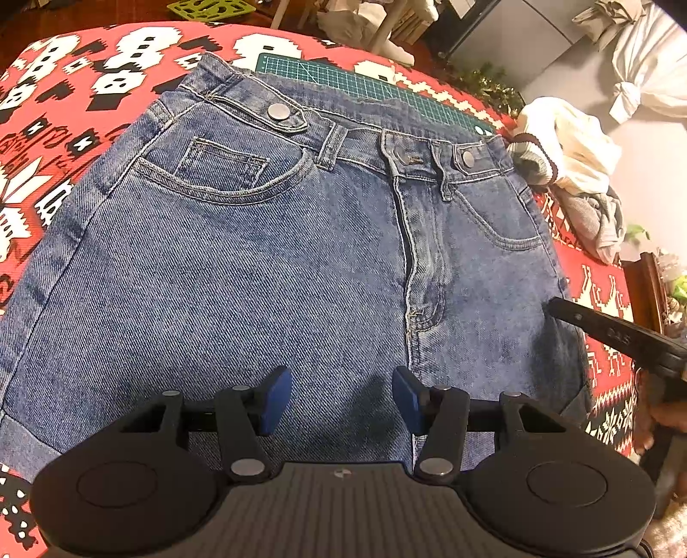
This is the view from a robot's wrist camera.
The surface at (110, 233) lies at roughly 14.2cm from the camera.
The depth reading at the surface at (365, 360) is 18.3cm.
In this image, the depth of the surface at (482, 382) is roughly 21.3cm.
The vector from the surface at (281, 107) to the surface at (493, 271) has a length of 21.3cm.
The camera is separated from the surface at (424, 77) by 31.8cm.
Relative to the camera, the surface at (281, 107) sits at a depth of 20.2cm.
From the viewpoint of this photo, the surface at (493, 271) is 24.6cm away.
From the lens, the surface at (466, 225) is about 24.5cm away.
